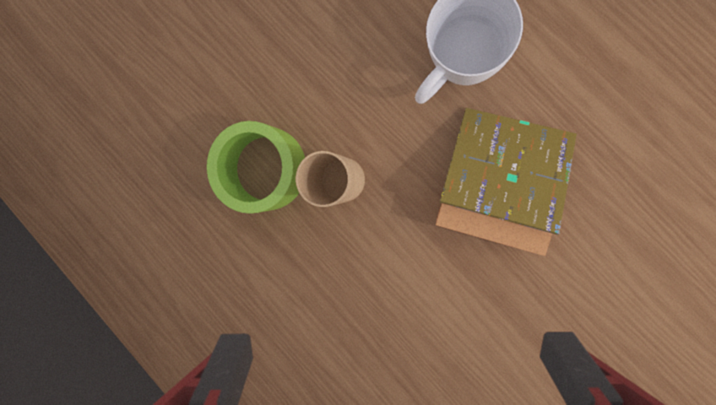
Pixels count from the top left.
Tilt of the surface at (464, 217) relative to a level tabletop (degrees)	0
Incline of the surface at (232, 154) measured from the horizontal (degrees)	90
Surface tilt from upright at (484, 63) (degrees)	90
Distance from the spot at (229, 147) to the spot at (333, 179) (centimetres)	12.3
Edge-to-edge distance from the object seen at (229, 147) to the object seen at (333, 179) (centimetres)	1.9
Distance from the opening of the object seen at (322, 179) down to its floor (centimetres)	8.7
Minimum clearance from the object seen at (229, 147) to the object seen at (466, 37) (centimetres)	14.1
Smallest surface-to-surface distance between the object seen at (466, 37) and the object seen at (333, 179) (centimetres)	9.0
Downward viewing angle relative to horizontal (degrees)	79
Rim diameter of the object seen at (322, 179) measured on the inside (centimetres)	4.9
